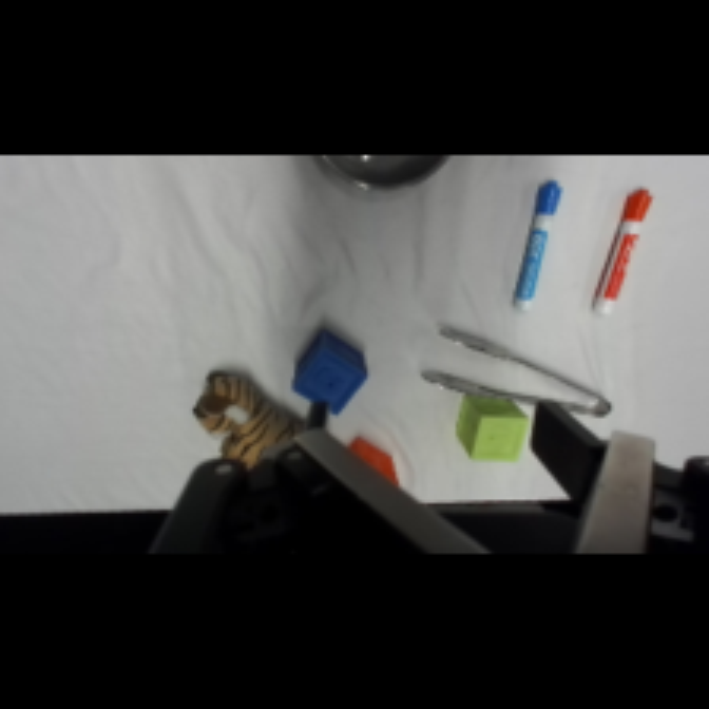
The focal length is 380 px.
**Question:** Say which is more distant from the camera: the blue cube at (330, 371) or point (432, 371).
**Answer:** point (432, 371)

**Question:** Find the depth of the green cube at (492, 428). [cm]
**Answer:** ~41.8 centimetres

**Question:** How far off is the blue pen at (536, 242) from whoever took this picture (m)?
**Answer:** ~0.388 metres

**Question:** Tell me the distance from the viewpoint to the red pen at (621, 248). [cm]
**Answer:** ~39.2 centimetres

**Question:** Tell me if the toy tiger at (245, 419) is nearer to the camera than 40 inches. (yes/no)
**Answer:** yes

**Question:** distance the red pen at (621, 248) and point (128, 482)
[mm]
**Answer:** ~617 millimetres

